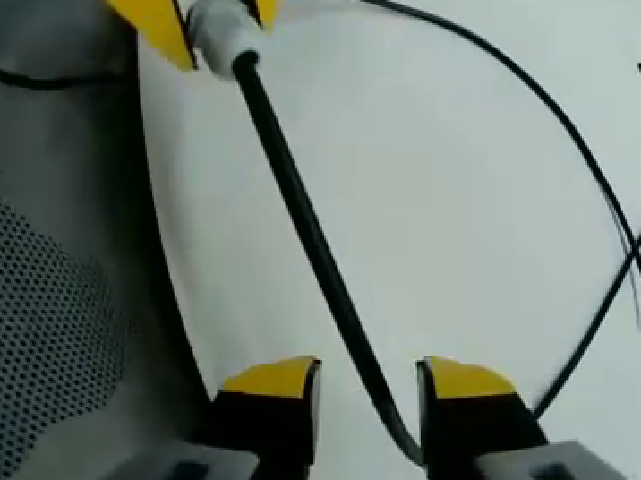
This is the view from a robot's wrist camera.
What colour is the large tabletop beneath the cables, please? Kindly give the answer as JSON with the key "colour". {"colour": "white"}
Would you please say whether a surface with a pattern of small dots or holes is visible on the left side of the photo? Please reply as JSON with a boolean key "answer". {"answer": true}
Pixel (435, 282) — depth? 20.5 centimeters
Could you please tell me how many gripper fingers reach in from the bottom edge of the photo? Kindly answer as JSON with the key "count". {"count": 2}
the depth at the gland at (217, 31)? 9.4 centimeters
